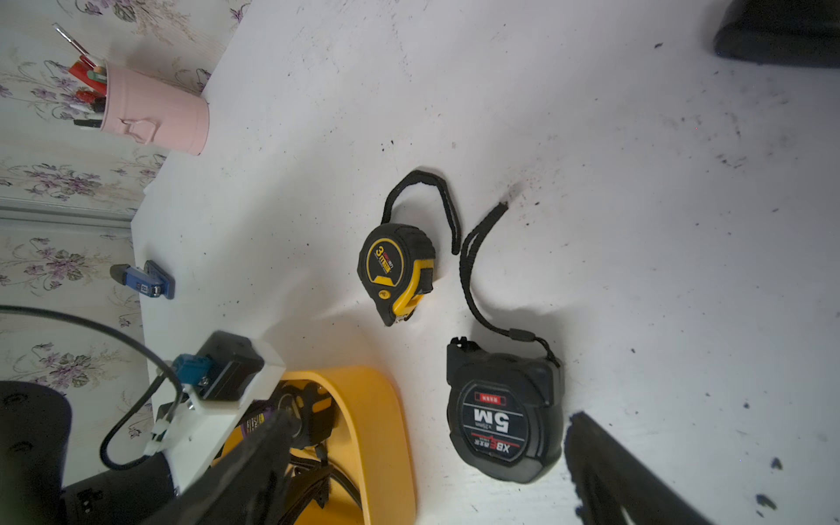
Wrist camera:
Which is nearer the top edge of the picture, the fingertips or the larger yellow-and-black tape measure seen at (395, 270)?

the larger yellow-and-black tape measure seen at (395, 270)

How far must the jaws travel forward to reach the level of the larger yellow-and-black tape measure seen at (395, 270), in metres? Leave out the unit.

0.132

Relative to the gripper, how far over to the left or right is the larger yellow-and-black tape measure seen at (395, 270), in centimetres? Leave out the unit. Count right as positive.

-2.2

